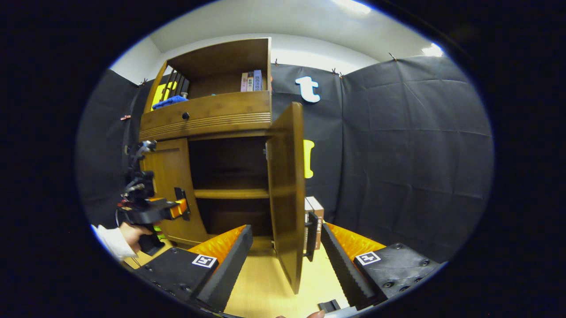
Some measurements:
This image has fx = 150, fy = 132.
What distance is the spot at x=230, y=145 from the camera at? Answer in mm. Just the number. 729
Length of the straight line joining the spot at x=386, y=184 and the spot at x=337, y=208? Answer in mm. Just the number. 533
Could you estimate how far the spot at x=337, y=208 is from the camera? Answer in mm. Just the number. 1120
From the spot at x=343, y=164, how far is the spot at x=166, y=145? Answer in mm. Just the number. 1135
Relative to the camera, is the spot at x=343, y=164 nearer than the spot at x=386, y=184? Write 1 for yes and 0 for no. 0
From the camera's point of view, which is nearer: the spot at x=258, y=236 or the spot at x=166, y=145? spot at x=166, y=145
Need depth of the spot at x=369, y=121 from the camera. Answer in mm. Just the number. 808
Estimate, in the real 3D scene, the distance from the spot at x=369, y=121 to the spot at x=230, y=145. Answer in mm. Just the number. 911
